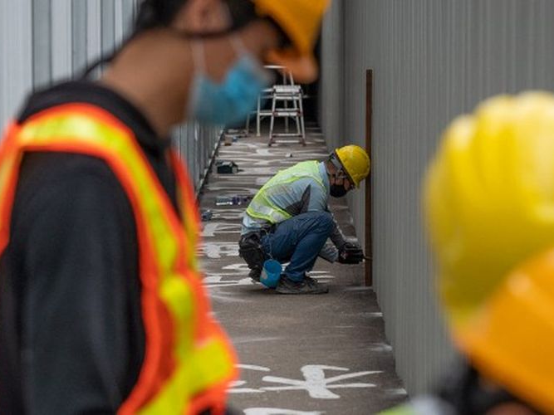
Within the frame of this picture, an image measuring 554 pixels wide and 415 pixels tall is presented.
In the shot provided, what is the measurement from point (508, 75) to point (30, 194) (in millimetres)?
3021

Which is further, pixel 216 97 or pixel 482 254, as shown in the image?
pixel 216 97

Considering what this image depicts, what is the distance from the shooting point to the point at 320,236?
44.9ft

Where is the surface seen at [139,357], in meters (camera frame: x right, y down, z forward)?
(-0.22, 0.24, 2.83)

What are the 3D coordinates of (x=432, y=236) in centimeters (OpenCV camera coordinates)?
(17, 3, 196)

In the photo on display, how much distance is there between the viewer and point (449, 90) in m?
7.22

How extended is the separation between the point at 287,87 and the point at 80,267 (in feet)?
107

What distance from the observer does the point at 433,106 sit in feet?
25.9

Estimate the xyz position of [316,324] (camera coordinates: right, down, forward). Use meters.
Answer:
(0.27, 0.81, 12.09)

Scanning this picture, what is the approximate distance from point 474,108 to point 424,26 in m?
2.17

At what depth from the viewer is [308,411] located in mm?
9312

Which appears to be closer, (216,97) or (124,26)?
(216,97)

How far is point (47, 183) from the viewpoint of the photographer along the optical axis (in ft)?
8.93

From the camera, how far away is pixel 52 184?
8.91 ft

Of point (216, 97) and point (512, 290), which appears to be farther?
point (216, 97)

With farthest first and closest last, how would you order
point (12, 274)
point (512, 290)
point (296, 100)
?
point (296, 100), point (12, 274), point (512, 290)

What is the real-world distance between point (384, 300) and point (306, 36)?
8832 mm

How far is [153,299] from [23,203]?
0.84ft

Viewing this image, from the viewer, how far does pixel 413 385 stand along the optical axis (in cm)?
909

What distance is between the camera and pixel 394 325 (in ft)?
34.5

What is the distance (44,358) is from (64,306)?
0.09 m

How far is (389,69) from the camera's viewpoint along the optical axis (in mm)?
11077

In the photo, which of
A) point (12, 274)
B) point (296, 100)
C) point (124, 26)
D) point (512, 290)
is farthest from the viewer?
point (296, 100)
